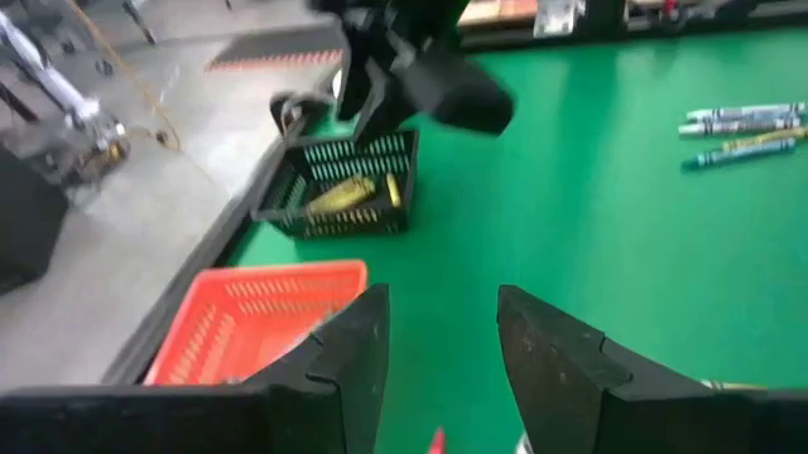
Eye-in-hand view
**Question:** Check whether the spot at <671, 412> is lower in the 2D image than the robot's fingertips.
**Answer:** Yep.

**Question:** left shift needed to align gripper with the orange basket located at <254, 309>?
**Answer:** yep

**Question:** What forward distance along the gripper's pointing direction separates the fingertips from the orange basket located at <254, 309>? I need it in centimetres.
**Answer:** It's 21.9 centimetres.

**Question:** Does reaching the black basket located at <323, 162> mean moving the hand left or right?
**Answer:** It's left for the black basket located at <323, 162>.

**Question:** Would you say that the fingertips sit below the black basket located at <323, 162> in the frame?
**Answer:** Yep.

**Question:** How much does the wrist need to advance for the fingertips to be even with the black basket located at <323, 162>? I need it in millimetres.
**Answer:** Still 361 millimetres.

